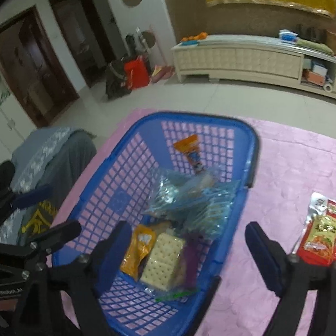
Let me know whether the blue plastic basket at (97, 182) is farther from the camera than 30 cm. no
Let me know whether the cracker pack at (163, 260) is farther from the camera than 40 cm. no
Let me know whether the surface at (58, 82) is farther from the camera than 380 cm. no
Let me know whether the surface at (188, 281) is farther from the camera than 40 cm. no
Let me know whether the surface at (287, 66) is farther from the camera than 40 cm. yes
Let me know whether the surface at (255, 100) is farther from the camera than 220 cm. no
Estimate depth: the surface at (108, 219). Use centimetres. 23.1 cm, roughly.
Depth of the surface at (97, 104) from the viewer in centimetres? The surface at (97, 104) sits about 188.8 cm away.
